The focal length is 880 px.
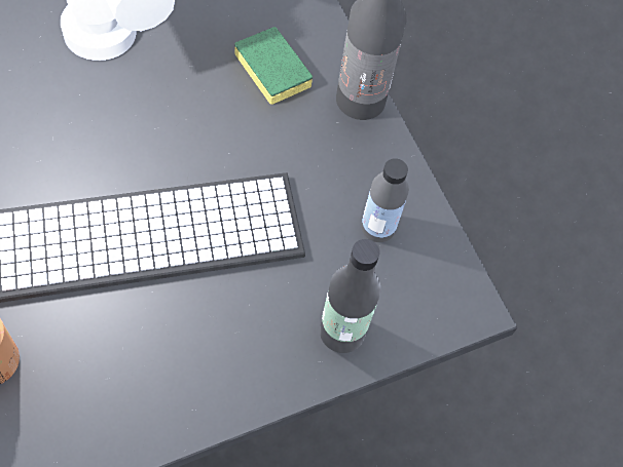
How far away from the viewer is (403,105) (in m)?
2.313

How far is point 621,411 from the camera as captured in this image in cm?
195.9

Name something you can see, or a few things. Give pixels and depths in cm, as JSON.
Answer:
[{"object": "bottle", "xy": [386, 201], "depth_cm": 111.2}, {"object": "sponge", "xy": [272, 65], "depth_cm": 130.5}, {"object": "keyboard", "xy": [127, 238], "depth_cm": 116.1}]

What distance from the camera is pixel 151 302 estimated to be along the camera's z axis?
3.741ft

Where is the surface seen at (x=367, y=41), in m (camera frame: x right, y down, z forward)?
(0.074, -0.254, 1.150)

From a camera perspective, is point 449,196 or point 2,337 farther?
point 449,196

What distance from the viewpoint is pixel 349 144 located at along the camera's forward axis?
1280 mm

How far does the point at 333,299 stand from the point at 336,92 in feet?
1.359

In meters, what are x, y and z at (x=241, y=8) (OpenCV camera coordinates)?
(-0.111, -0.356, 1.385)

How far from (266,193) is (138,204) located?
0.173 metres

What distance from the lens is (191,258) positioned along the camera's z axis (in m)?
1.155

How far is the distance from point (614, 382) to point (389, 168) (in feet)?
3.822

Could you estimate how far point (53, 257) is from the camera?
3.754 feet

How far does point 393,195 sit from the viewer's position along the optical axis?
1104 millimetres

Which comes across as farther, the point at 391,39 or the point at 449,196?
the point at 449,196

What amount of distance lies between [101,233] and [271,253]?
225 millimetres

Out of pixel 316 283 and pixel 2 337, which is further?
pixel 316 283

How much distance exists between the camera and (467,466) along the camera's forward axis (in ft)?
6.150
